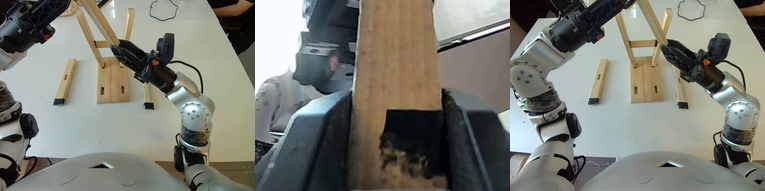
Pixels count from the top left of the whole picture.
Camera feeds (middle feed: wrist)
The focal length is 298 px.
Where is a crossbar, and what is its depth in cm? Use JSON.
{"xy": [396, 23], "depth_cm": 11.0}
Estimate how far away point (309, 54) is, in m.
0.220
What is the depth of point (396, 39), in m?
0.105
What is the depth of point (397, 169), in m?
0.082
